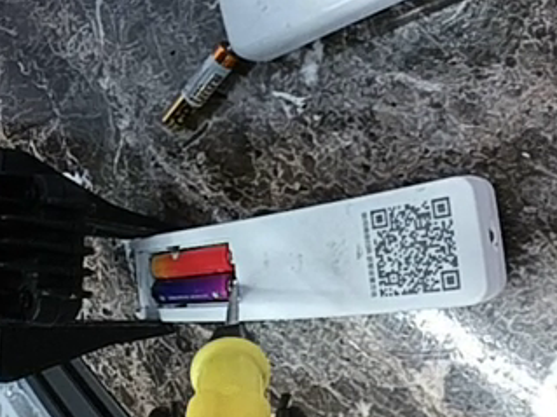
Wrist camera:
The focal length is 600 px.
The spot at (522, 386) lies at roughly 17.1 centimeters from the camera.
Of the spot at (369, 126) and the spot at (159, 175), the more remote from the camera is the spot at (159, 175).
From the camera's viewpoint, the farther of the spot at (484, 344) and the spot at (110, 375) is the spot at (110, 375).
